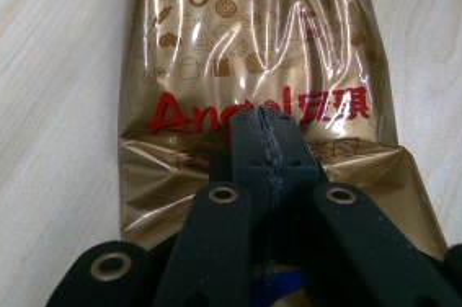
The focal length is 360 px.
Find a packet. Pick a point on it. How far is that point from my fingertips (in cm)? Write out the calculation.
Where the fingertips would meet: at (258, 139), depth ≈ 11.4 cm
Packet: at (253, 35), depth ≈ 9.3 cm
Forward = object depth - fingertip depth = 9.3 - 11.4 = -2.1 cm
Right of the fingertips ≈ -0.3 cm
Down from the fingertips ≈ -2.9 cm
Total distance = √(forward² + right² + down²) = √((-2.1)² + (-0.3)² + (-2.9)²) = 3.6 cm
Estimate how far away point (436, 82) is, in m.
0.132
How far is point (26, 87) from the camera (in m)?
0.120
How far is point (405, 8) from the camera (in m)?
0.141
